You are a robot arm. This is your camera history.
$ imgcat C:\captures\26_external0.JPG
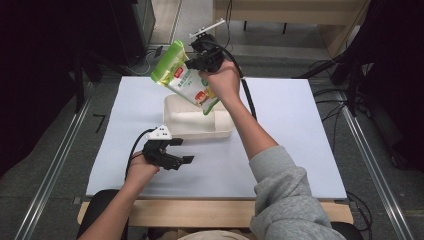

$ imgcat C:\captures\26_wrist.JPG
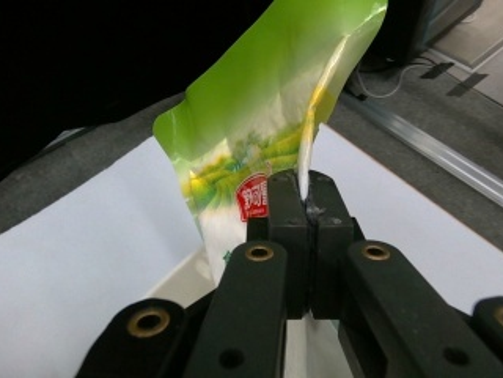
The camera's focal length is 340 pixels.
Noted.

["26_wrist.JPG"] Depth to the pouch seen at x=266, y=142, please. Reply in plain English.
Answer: Roughly 13.6 cm from the viewpoint.
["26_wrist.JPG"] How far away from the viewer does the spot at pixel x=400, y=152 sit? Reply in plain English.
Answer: Looks like 122.0 cm.
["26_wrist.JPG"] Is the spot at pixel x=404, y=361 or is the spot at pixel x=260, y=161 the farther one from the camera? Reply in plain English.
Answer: The spot at pixel x=260, y=161 is deeper.
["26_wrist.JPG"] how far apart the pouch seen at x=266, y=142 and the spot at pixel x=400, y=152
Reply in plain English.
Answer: Straight line: 121.8 cm.
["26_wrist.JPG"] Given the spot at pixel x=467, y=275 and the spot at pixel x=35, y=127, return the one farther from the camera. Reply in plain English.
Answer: The spot at pixel x=35, y=127, by depth.
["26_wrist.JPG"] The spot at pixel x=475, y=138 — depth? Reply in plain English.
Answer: The camera is 119.5 cm from the spot at pixel x=475, y=138.
